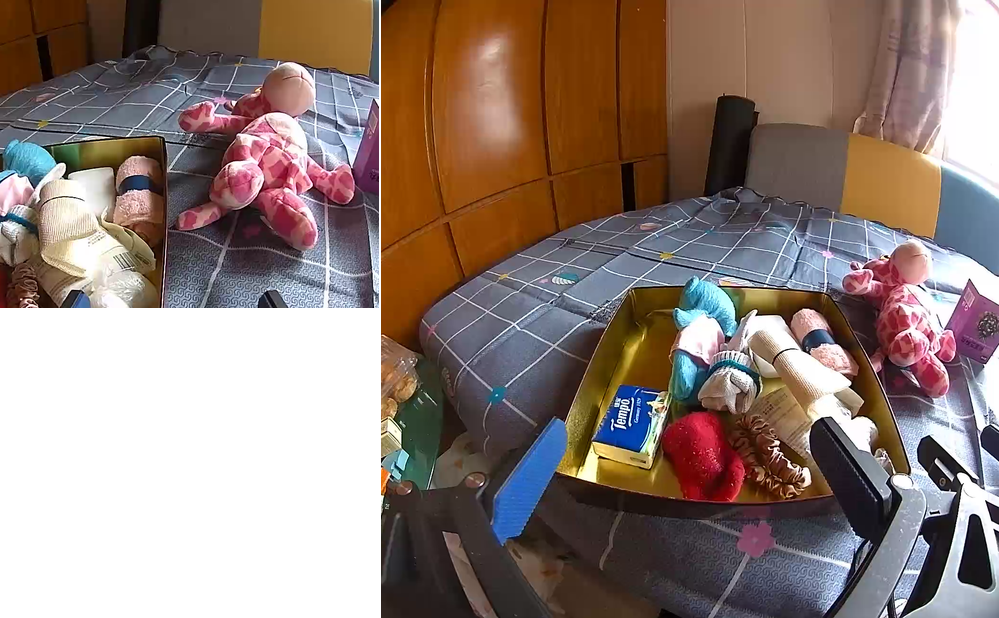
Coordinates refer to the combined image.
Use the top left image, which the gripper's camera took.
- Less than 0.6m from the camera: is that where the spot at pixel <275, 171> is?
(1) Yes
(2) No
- (1) Yes
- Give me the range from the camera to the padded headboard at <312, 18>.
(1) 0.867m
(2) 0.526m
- (1) 0.867m
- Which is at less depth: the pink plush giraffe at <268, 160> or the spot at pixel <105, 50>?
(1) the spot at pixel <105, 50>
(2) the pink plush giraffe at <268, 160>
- (2) the pink plush giraffe at <268, 160>
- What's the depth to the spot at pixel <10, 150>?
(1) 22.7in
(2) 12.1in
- (2) 12.1in
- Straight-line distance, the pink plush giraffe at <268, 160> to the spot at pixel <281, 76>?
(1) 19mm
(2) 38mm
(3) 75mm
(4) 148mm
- (4) 148mm
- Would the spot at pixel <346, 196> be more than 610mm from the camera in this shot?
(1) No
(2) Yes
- (1) No
